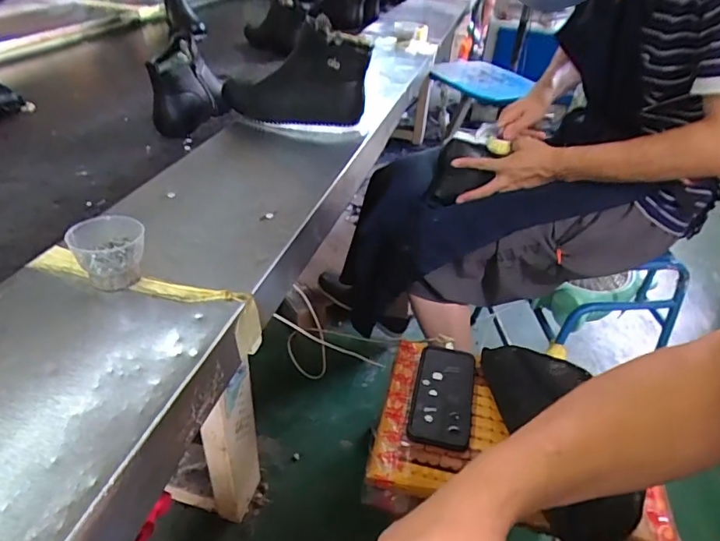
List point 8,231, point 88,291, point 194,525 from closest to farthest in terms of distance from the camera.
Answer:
1. point 88,291
2. point 8,231
3. point 194,525

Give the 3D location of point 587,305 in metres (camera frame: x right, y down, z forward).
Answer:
(0.479, 0.075, 1.055)

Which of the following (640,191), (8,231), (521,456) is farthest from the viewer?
(640,191)

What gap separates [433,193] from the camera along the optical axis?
1.009 meters

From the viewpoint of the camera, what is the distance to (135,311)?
448 millimetres

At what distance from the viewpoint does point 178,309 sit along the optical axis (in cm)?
44.9

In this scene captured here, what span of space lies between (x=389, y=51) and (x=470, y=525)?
142.4cm

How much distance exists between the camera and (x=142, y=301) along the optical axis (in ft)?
1.507

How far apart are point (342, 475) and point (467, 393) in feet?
1.762

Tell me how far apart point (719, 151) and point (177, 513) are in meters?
1.133

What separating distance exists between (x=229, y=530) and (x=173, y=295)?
702 mm

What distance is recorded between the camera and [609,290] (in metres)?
1.132

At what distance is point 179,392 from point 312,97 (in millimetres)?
650

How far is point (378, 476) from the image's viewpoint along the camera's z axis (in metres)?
0.598

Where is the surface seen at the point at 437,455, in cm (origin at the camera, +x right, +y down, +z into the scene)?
(9.6, 22.9, 62.0)

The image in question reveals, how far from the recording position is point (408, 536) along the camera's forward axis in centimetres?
32.3

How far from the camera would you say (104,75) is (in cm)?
128.5

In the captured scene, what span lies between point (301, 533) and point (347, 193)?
68.5 centimetres

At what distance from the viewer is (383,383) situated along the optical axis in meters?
1.334

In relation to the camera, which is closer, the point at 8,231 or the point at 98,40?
the point at 8,231

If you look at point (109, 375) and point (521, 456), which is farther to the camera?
point (109, 375)

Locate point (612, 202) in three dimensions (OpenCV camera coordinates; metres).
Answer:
(0.444, -0.120, 0.878)

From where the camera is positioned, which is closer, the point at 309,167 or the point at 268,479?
the point at 309,167
